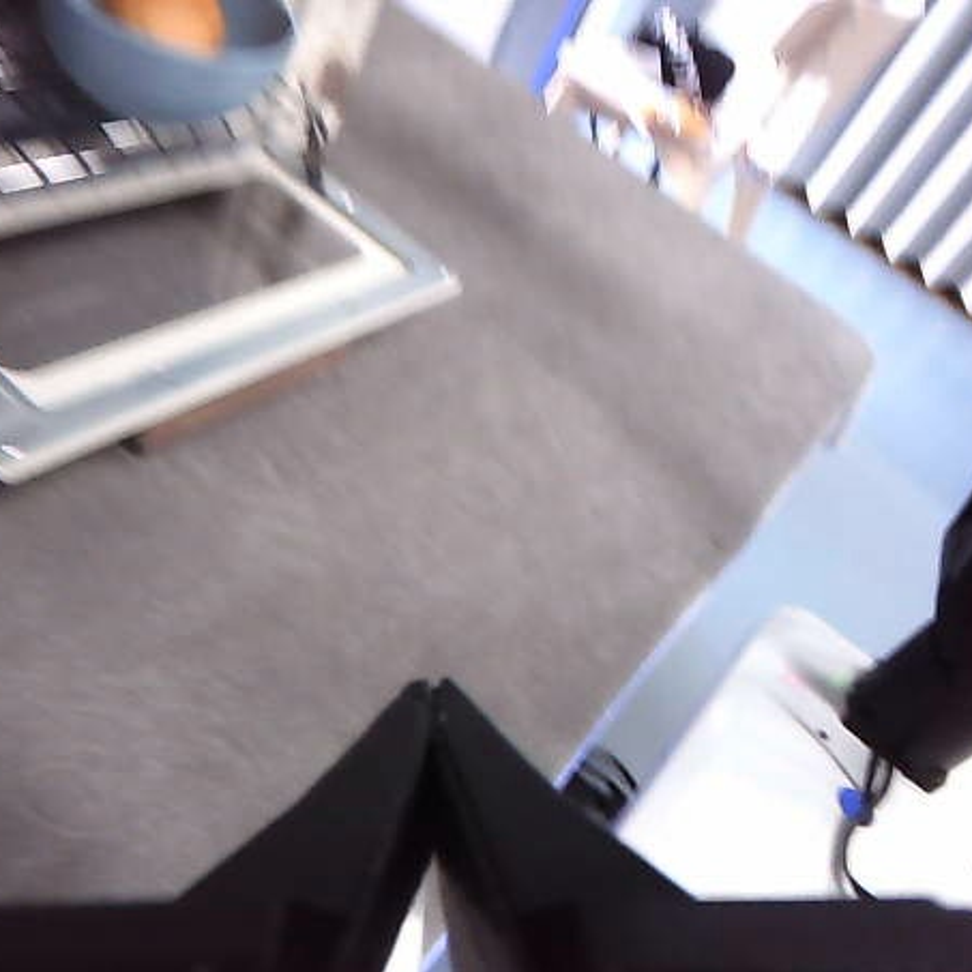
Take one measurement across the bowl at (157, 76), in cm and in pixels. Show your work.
Physical span ≈ 11.6 cm
Opposite edges: (56, 62), (284, 62)
Span in pixels = 284 - 56 = 228 px
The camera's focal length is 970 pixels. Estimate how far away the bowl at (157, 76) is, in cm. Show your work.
Distance from the camera = focal length * physical span / span in pixels = 970 * 11.6 / 228 = 49.4 cm
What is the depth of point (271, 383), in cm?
49.8
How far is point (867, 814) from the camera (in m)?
0.453
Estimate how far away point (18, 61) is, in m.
0.506
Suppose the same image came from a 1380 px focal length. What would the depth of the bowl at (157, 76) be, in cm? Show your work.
Distance from the camera = focal length * physical span / span in pixels = 1380 * 11.6 / 228 = 70.2 cm
